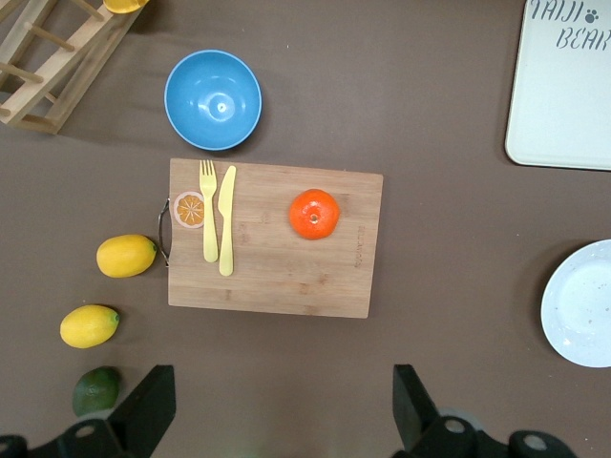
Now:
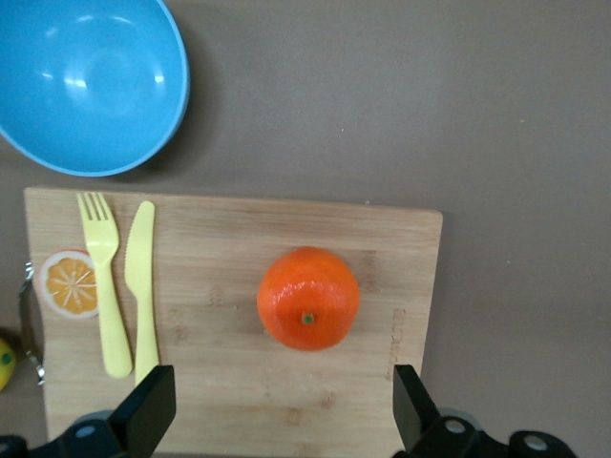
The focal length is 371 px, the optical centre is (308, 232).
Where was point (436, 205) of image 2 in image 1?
[381, 172]
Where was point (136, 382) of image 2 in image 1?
[219, 266]
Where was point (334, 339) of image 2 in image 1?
[326, 231]
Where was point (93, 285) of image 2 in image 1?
[201, 210]
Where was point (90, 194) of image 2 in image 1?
[204, 161]
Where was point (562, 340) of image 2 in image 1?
[453, 249]
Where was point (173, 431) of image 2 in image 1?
[237, 296]
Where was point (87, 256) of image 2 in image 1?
[200, 194]
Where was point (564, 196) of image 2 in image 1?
[448, 168]
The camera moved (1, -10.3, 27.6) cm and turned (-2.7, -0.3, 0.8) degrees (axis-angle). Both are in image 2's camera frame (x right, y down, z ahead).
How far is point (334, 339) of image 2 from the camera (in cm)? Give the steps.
Same point in image 1: (326, 231)
Lens distortion: small
Corrected for the turn = (326, 231) rotated by (2.7, 0.3, -0.8) degrees = (328, 213)
Parallax in y = 213 - 339 = -126 px
Pixels from centre = 213 - 232 = -19 px
Depth = (focal length · move down - pixels from centre · move ahead) / parallax = (371 · (-10.3) - (-19) · 27.6) / (-126) = (-3821.3 - (-524.4)) / (-126) = -3296.9 / (-126) = 26.2 cm
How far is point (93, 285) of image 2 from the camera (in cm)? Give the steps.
Same point in image 1: (201, 210)
Lens distortion: small
Corrected for the turn = (201, 210) rotated by (2.7, 0.3, -0.8) degrees = (202, 194)
Parallax in x = 202 - 93 = 109 px
Pixels from centre = 202 - 308 = -106 px
Depth = (focal length · move right - pixels from centre · move ahead) / parallax = (371 · 1 - (-106) · 27.6) / 109 = (371 - (-2925.6)) / 109 = 3296.6 / 109 = 30.2 cm
